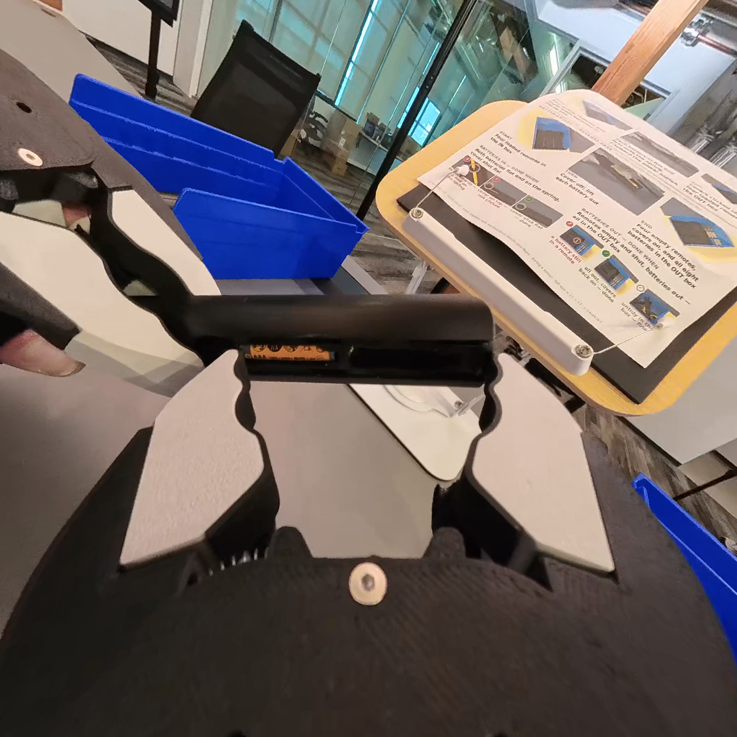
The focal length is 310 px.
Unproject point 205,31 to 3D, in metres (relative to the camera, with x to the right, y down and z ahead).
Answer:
(-1.901, -3.921, 3.599)

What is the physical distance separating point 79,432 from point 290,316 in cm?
16.9

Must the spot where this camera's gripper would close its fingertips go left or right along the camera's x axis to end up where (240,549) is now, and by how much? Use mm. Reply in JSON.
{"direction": "left", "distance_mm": 28}

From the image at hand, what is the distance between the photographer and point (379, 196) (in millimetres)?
331

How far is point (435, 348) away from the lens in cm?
12.6

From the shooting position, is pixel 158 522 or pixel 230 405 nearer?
pixel 158 522

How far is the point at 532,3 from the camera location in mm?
2828

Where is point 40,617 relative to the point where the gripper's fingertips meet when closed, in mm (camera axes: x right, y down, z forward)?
(-51, 47, -96)

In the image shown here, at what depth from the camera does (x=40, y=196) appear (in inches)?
4.70

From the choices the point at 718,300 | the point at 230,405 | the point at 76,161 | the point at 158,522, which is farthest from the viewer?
the point at 718,300

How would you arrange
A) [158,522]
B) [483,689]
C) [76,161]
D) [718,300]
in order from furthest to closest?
[718,300], [76,161], [158,522], [483,689]

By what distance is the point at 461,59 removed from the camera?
4.27 m

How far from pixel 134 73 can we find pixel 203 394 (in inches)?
203.45

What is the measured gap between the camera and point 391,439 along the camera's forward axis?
0.33 m

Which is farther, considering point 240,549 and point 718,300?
point 718,300

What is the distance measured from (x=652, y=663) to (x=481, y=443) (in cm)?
4.4

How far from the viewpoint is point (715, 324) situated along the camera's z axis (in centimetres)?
26.4

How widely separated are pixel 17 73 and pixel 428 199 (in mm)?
289

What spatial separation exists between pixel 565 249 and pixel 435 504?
26.5 centimetres

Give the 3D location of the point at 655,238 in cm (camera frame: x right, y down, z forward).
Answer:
(26.4, -11.9, 28.4)

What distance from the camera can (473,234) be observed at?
29.9cm

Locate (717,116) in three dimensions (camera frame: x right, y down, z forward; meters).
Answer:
(2.947, -2.124, 2.610)

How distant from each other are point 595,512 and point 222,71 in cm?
168.5

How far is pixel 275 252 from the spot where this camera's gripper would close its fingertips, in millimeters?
302

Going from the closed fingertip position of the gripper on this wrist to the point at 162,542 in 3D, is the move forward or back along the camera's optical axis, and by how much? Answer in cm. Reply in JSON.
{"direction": "back", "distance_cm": 8.6}

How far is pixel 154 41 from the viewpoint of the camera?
132.1 centimetres

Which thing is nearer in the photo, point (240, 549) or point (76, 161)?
point (240, 549)
